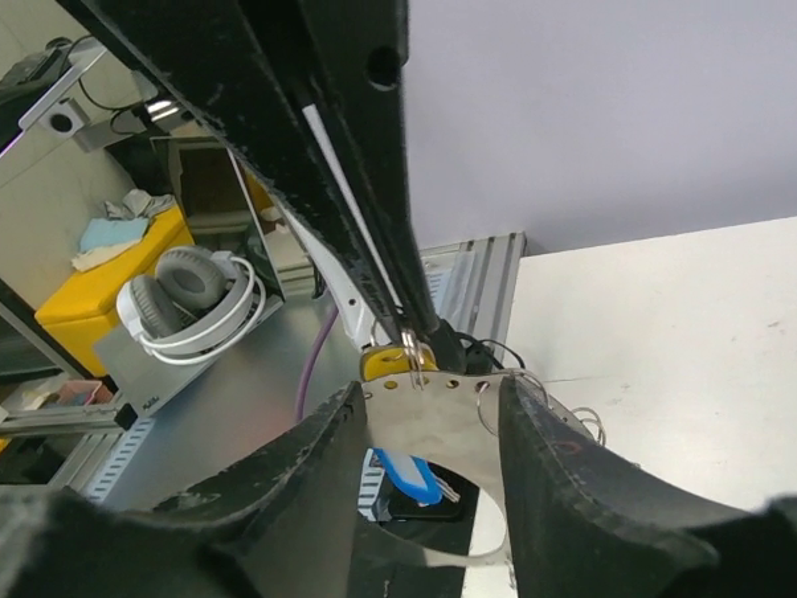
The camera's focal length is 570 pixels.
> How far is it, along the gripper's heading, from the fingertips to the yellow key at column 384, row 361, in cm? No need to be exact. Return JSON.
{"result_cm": 2}
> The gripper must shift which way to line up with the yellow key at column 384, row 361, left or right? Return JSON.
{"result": "left"}
